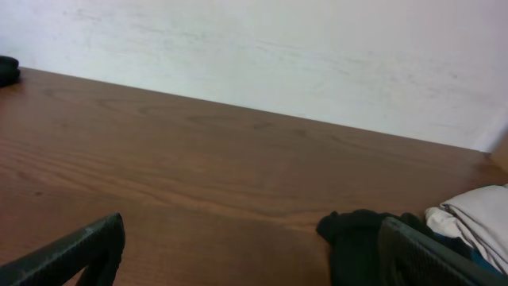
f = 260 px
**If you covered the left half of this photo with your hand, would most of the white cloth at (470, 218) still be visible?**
yes

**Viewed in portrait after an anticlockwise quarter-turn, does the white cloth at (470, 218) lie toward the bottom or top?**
top

